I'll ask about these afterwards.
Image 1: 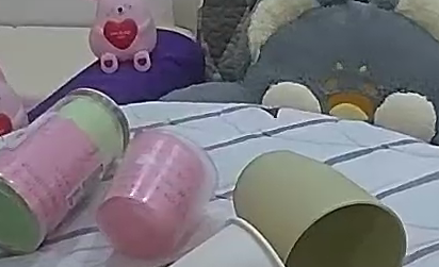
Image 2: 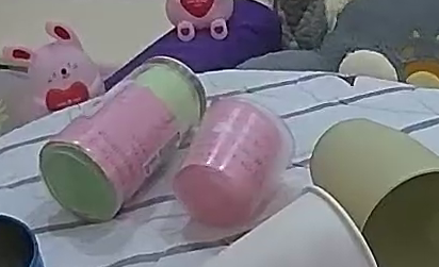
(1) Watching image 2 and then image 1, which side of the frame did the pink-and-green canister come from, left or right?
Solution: Right.
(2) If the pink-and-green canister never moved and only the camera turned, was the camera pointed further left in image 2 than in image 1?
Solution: Yes.
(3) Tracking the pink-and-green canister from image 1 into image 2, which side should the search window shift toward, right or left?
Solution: Right.
